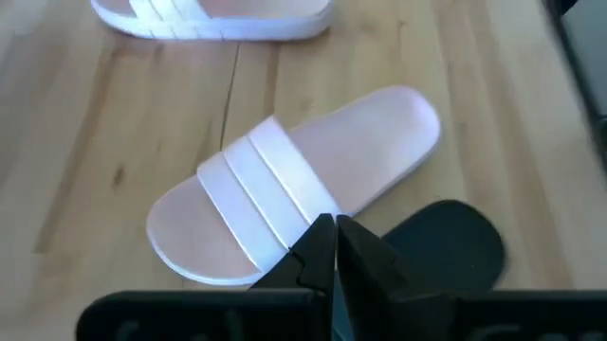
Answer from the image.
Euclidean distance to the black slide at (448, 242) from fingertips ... 7 inches
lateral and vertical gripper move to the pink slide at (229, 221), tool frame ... 3 inches to the left, 2 inches down
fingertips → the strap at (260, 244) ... 5 inches
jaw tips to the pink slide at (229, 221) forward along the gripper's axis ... 4 inches
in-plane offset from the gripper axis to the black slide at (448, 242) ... 4 inches to the right, 3 inches down
